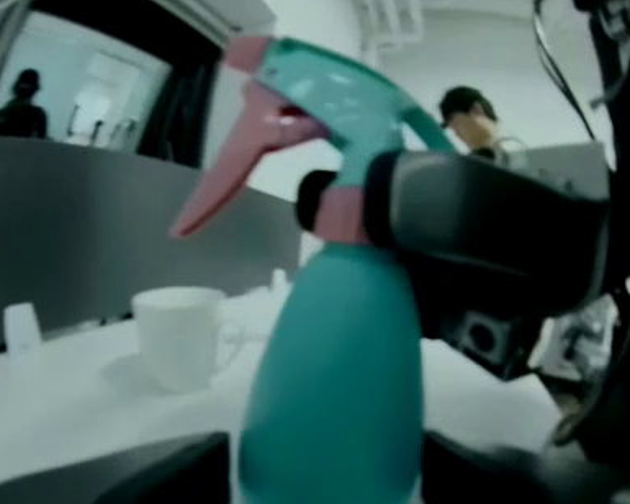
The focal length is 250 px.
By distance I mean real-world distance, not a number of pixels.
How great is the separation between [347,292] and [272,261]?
57.9 centimetres

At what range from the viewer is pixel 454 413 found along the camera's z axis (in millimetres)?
164

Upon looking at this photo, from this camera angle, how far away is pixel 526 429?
133 millimetres

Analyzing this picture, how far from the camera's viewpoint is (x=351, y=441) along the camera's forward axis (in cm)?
5.3

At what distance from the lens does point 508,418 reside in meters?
0.152

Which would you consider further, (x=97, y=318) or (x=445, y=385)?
(x=97, y=318)

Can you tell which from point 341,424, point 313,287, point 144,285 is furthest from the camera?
point 144,285

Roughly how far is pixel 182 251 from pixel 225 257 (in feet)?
0.339

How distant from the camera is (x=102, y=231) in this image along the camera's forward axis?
0.944 ft

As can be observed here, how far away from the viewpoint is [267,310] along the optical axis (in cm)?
45.5

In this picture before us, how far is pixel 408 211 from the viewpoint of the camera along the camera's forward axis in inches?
2.54

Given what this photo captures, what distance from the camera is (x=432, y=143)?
3.94 inches

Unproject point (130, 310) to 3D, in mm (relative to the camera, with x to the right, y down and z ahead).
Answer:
(-286, 75, 324)

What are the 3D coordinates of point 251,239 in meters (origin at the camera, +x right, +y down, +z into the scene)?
(-0.146, -0.031, 0.568)

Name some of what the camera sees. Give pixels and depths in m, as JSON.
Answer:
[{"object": "spray bottle", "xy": [331, 432], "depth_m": 0.054}]

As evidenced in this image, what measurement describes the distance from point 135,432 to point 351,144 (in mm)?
208

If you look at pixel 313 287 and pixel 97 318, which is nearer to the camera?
pixel 313 287

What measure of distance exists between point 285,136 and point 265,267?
1.812 ft
